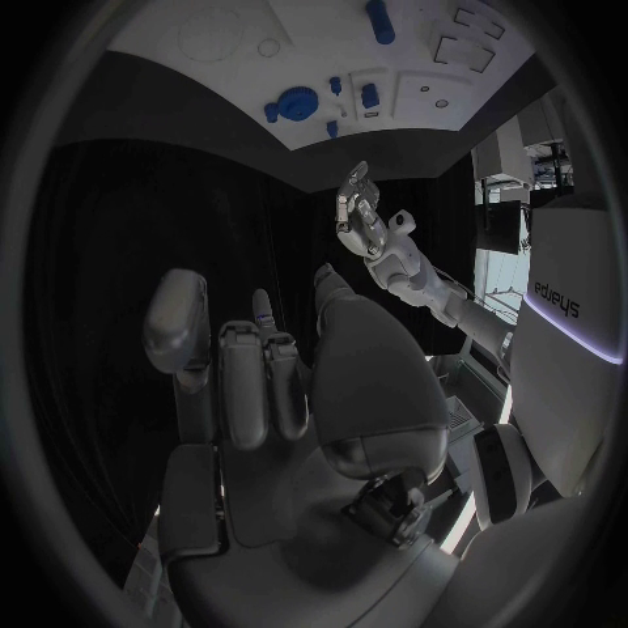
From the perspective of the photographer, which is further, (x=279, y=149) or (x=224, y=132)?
(x=279, y=149)

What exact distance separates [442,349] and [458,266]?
612mm

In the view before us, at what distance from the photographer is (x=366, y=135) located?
30.9cm

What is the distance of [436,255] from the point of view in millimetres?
1230

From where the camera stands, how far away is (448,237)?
114.7cm

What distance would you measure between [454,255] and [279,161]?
4.904 ft

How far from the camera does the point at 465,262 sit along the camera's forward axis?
3.648 feet

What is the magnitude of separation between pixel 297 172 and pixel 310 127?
10.54 inches

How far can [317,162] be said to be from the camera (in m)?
0.464

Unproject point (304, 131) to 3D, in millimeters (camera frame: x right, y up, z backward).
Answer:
(-12, 293, -280)

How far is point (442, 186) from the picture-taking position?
1.057 m

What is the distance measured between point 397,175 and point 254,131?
1.999 ft

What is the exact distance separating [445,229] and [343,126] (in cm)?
139.7

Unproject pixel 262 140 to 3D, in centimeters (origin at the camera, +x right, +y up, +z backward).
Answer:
(-10.1, 29.2, -29.3)

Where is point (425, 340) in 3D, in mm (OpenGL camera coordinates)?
(1018, -194, -1344)

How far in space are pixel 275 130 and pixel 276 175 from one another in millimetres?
284

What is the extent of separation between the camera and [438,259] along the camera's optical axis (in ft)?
4.030

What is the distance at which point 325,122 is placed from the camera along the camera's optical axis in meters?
0.256

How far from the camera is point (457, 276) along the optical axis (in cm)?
117.0
